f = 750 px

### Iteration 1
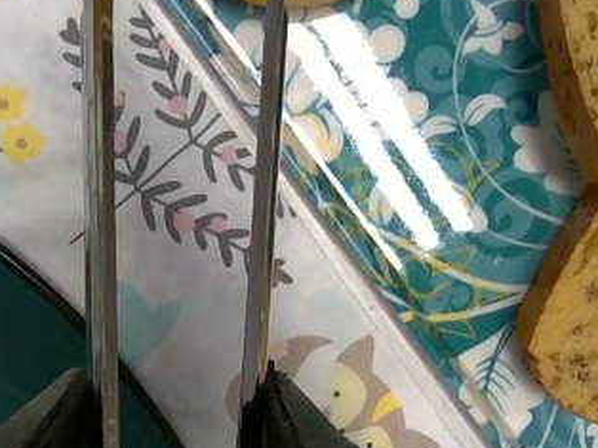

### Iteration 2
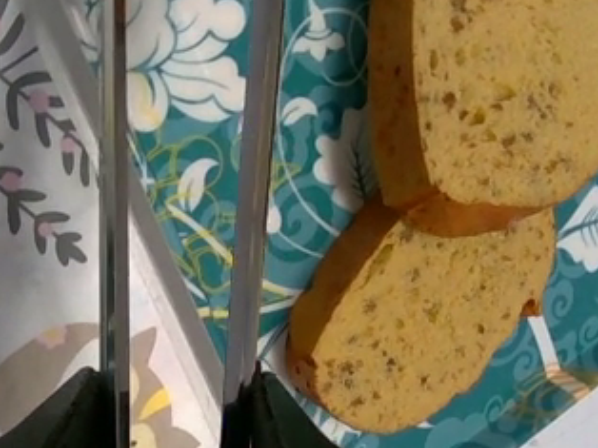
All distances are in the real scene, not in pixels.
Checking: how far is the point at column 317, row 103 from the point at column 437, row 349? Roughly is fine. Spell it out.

four inches

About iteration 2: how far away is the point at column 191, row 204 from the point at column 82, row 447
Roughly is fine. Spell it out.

five inches

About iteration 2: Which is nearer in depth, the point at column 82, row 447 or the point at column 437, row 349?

the point at column 82, row 447

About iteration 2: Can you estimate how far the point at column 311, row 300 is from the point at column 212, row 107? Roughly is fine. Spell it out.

three inches

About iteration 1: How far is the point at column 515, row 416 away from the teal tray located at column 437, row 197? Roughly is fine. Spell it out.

three inches

